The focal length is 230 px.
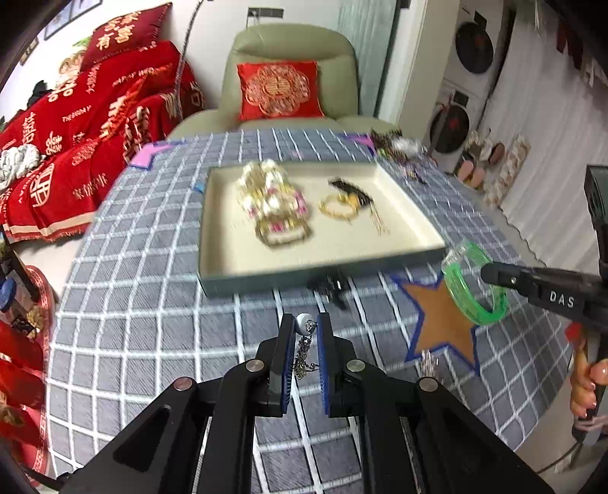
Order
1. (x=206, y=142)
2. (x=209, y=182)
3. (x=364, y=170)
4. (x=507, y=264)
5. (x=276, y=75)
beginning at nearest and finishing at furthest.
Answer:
(x=507, y=264), (x=209, y=182), (x=364, y=170), (x=206, y=142), (x=276, y=75)

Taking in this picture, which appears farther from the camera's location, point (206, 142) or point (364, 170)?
point (206, 142)

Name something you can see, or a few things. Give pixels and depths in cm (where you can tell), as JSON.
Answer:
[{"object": "dangly chain earring", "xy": [303, 348]}, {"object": "tray", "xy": [304, 272], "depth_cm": 21.6}, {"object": "desk", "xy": [152, 304], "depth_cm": 19.8}]

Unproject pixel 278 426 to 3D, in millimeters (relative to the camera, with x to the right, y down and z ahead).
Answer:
(-22, 129, 147)

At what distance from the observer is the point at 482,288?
264mm

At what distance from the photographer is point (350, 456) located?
0.439 ft

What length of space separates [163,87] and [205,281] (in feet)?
3.869

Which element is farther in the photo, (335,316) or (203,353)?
(335,316)

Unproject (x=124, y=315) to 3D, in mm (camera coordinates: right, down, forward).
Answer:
(-187, 57, 183)

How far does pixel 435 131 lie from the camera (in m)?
1.359

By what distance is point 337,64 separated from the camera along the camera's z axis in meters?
0.991

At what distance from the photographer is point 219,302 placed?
0.212m

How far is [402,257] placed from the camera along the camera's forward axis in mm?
243

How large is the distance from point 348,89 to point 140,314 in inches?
55.82

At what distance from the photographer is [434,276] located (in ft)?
0.875

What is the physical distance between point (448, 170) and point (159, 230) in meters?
2.384

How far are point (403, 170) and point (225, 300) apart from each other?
45.1 centimetres

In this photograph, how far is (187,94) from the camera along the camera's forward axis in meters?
1.032
